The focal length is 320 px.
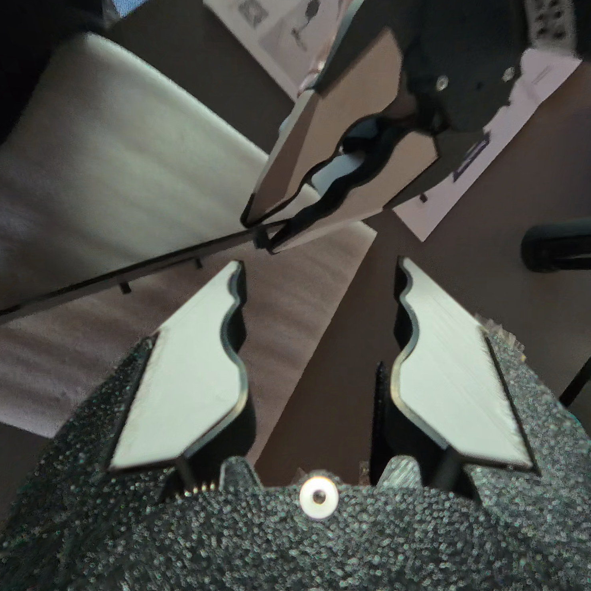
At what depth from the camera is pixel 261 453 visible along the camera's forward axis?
0.305m

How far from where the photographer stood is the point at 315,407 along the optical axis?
1.023ft

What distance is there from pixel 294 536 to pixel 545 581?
3.4 cm

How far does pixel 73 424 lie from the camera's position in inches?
2.83

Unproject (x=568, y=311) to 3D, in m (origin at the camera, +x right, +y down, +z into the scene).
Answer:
(0.335, 0.019, 0.363)

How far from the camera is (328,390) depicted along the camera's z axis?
1.028 feet

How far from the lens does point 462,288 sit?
334 millimetres

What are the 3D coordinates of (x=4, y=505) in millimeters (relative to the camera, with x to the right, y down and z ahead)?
(-220, 161, 270)

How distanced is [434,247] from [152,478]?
1.073 feet

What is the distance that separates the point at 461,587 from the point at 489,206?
0.377 m

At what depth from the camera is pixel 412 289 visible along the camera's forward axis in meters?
0.105

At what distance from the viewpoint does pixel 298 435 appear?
31.0 cm

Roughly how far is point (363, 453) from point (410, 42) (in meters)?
0.332

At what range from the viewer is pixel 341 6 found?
17.5 cm

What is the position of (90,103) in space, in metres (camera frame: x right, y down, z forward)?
(-0.153, -0.146, 0.258)

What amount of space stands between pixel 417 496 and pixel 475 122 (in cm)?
18.1

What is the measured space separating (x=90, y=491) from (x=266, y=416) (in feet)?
0.834

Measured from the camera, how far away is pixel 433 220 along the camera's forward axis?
32.3cm
